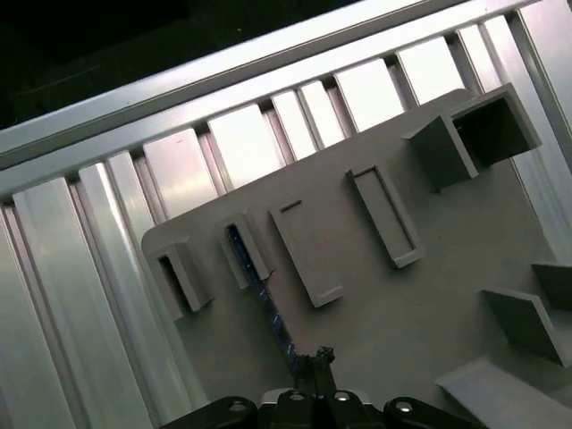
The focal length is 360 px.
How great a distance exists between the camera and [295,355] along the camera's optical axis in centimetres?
18.6

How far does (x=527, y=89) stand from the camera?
8.19 inches

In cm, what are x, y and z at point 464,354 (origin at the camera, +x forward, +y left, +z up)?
(19.3, -9.9, -7.4)

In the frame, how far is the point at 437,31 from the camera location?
0.684ft

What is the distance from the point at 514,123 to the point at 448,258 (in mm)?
75

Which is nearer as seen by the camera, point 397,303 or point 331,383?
point 331,383

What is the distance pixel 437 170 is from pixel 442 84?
0.059 metres

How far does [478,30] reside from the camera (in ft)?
0.688

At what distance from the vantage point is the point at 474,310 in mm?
194

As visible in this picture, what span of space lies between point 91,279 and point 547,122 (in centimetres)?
27.9

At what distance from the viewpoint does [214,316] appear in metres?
0.192

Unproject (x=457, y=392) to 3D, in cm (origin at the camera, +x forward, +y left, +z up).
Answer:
(17.7, -8.7, -8.7)

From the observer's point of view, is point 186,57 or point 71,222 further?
point 186,57

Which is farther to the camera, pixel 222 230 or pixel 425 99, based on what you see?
pixel 425 99

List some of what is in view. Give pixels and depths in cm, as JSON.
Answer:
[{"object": "tray", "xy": [420, 296], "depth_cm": 19.4}, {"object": "table", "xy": [90, 296], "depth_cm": 19.7}]

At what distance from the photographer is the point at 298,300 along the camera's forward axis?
19.3 centimetres

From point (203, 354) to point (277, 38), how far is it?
18.3cm

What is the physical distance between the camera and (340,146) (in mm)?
198
